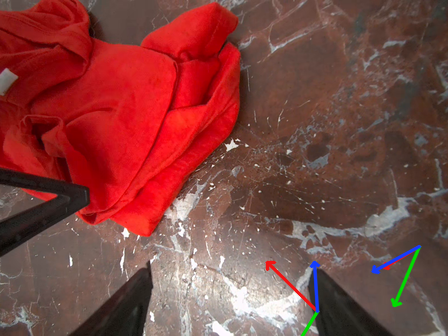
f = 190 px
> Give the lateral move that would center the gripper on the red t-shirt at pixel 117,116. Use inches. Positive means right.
-4.0
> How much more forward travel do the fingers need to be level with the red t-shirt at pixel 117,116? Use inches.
4.6
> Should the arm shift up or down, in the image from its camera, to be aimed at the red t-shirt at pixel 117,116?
up
